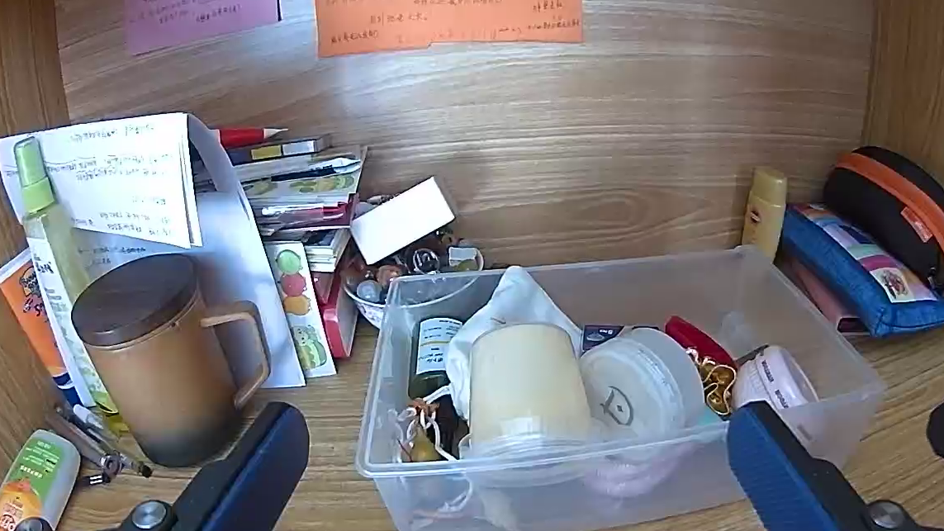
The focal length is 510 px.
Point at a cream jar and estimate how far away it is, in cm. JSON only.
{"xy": [523, 386], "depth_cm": 22.0}
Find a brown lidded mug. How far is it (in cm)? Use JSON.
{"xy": [160, 355], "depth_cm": 22.6}
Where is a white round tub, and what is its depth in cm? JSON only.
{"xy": [636, 388], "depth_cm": 22.8}
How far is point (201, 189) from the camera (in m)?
0.253
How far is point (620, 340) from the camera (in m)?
0.240
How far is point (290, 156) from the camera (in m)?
0.334
